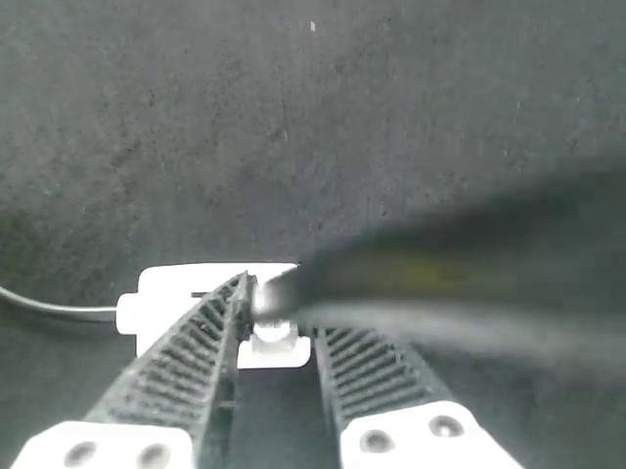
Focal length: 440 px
Along the camera's viewing axis, the white connector seen at 177,294 is 133 millimetres out.
The estimated depth of pixel 15,186 from the camera is 145 millimetres.
Judging by eye, pixel 75,216 is 144 millimetres from the camera.
The distance of the white connector seen at 177,294 from pixel 75,216 is about 45 millimetres.
